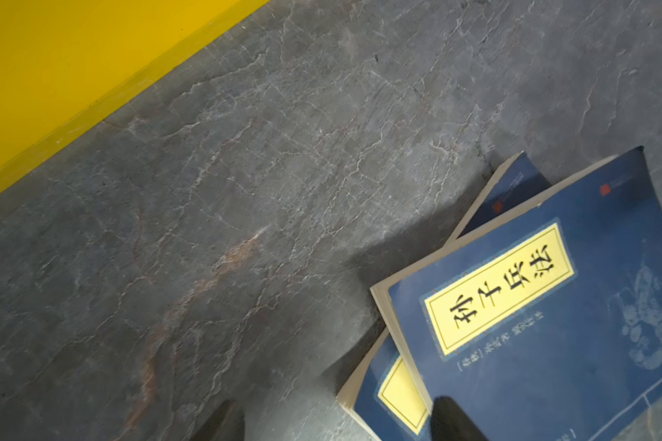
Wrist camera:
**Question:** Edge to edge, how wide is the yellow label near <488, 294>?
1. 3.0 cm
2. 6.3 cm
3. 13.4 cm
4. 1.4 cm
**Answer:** 1. 3.0 cm

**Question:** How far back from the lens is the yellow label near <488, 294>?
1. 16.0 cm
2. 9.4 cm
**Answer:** 1. 16.0 cm

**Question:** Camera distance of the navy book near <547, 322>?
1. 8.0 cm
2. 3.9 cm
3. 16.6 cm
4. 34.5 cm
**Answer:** 3. 16.6 cm

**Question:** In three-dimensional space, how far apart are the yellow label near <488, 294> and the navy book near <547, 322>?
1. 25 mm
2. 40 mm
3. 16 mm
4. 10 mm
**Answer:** 2. 40 mm

